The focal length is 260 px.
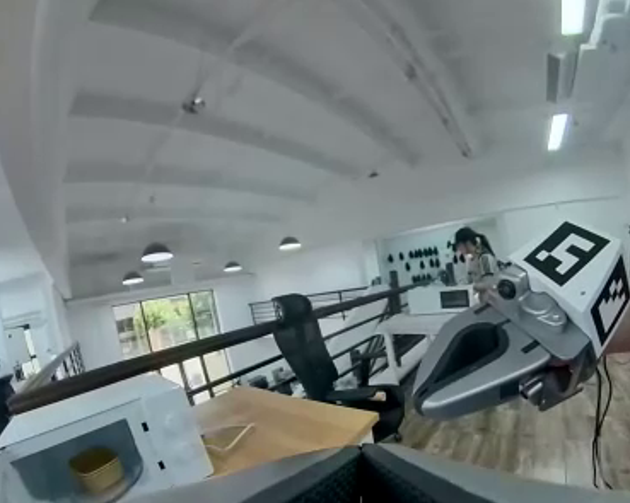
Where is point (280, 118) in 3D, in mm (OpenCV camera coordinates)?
(-526, -1940, 3750)

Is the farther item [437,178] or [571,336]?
[437,178]

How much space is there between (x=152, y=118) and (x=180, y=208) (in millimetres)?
2585

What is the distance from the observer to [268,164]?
489.7 cm

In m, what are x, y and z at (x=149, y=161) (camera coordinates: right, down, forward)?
(-2.609, -1.501, 3.900)

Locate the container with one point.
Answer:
(96, 469)

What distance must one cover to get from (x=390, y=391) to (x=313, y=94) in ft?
10.973

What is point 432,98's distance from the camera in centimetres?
296.9

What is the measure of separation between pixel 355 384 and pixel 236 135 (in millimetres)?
3855

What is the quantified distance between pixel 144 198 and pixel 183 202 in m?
0.795

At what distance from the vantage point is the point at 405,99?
3.312m

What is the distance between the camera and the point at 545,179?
3.856 meters

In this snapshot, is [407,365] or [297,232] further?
[297,232]

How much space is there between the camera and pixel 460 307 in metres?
1.997

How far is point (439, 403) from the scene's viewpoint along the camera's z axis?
14.8 cm

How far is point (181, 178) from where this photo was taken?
4538 millimetres

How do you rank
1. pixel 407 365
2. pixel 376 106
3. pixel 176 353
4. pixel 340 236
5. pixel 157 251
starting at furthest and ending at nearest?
1. pixel 340 236
2. pixel 157 251
3. pixel 376 106
4. pixel 407 365
5. pixel 176 353

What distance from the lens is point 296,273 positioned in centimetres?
677.8
